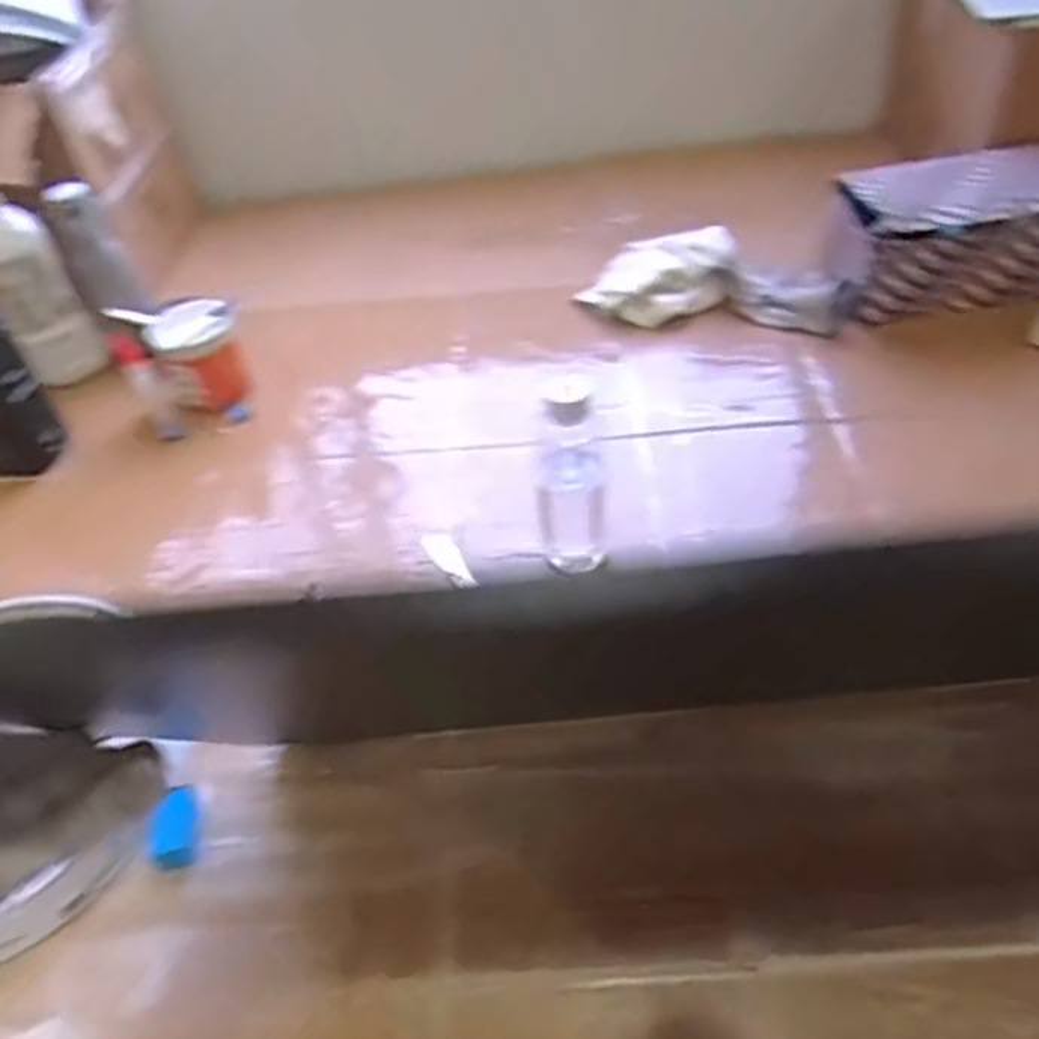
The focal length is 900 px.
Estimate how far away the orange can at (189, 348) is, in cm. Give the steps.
Edges: (178, 302), (226, 410)
Physical size ≈ 13.5 cm
Size in pixels = √((226 − 178)² + (410 − 302)²) = 118 px
Distance = focal length × physical size ÷ size in pixels = 900 × 13.5 ÷ 118 = 103.0 cm
